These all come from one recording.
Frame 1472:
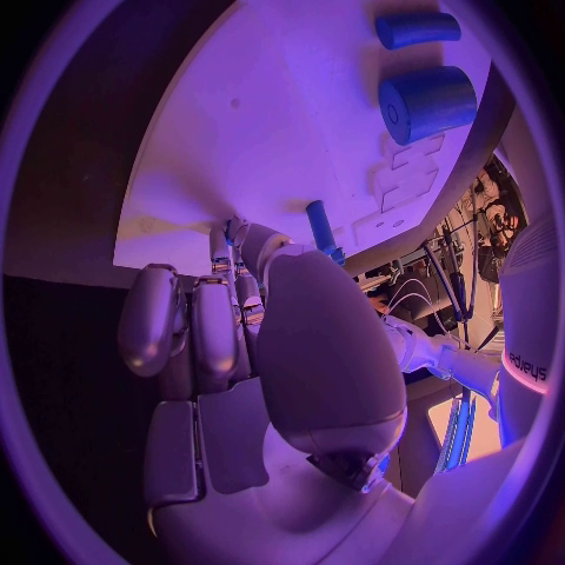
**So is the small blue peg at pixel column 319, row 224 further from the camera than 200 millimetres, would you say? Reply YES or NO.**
NO.

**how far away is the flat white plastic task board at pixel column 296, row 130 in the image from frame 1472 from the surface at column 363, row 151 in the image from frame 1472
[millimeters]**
Straight line: 61 millimetres.

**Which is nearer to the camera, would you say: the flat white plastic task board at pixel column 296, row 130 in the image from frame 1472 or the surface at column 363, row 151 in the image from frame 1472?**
The flat white plastic task board at pixel column 296, row 130 in the image from frame 1472 is closer to the camera.

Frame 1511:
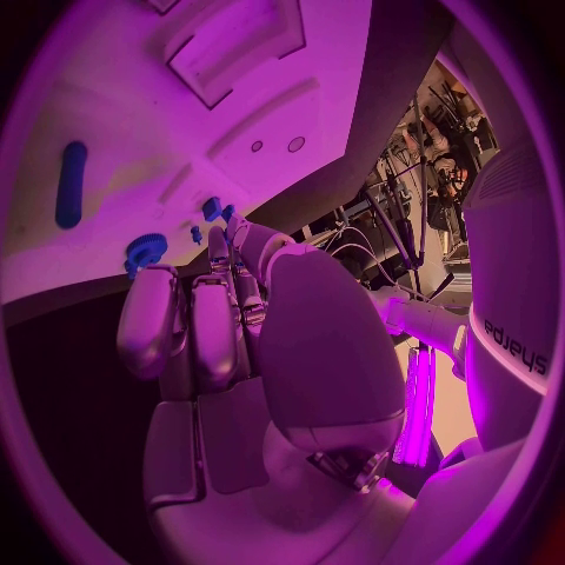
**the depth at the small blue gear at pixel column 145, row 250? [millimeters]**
Looks like 168 millimetres.

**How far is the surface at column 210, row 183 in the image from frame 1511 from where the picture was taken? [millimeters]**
I'd say 154 millimetres.

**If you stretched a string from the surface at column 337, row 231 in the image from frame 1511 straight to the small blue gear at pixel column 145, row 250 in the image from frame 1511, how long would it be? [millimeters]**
Estimated: 1513 millimetres.

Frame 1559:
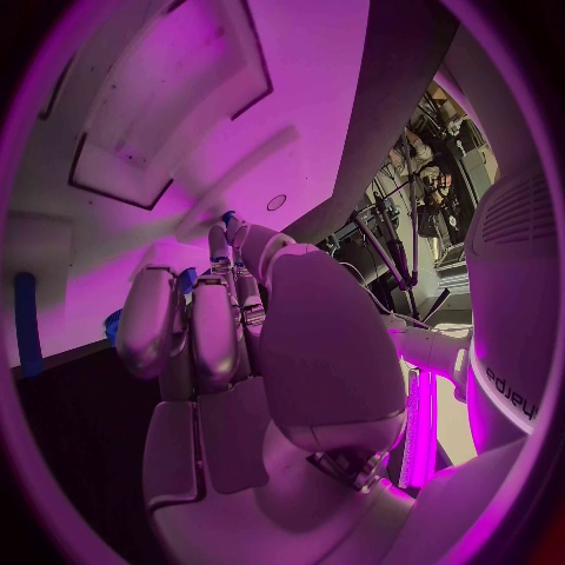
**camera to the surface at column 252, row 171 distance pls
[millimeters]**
The surface at column 252, row 171 sits about 96 millimetres away.

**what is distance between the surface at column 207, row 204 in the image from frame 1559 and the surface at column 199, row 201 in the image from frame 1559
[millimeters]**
They're about 6 millimetres apart.

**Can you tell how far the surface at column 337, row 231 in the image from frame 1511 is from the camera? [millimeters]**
It's roughly 1434 millimetres from the lens.

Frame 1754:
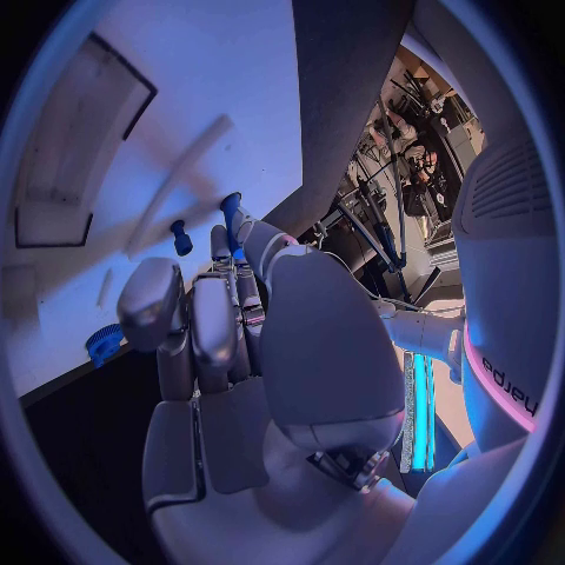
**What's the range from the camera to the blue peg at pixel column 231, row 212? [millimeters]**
The camera is 124 millimetres from the blue peg at pixel column 231, row 212.

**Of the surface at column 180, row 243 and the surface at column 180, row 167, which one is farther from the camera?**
It's the surface at column 180, row 243.

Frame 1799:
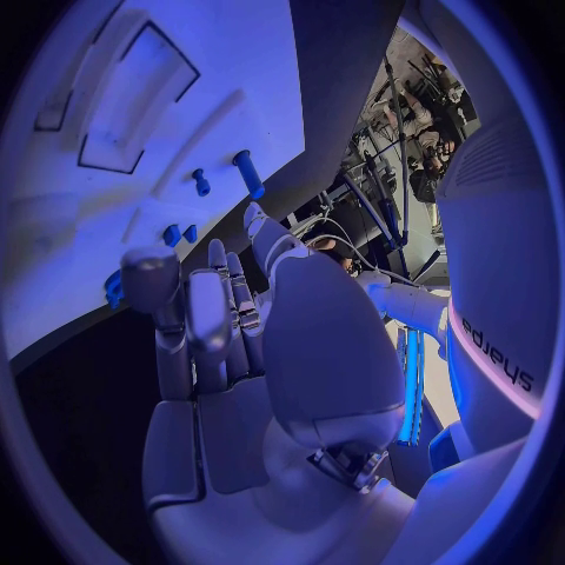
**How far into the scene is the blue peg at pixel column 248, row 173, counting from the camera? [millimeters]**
Around 146 millimetres.

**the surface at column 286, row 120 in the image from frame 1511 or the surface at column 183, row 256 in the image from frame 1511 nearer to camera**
It's the surface at column 286, row 120 in the image from frame 1511.

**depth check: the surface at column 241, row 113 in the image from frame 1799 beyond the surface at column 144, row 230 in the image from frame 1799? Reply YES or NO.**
NO.

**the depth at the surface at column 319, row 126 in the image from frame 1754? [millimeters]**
Looks like 129 millimetres.

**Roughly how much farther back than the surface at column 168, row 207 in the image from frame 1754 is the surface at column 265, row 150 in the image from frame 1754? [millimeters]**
The gap is 26 millimetres.

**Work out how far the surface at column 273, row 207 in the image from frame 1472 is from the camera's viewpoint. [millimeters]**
Approximately 139 millimetres.

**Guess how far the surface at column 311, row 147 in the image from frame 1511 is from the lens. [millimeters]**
Around 178 millimetres.

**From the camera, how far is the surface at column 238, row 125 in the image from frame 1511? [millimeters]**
108 millimetres, roughly.

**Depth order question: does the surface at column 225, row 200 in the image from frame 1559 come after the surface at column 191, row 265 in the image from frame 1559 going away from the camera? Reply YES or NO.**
NO.

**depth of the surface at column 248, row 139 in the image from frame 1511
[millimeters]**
Somewhere near 124 millimetres.

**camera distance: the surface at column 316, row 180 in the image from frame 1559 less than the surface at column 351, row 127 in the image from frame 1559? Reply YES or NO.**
NO.

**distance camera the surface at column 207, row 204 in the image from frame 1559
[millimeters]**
Somewhere near 100 millimetres.

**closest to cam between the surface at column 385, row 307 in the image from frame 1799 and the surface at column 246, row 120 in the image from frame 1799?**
The surface at column 246, row 120 in the image from frame 1799.

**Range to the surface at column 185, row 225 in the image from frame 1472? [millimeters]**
I'd say 123 millimetres.

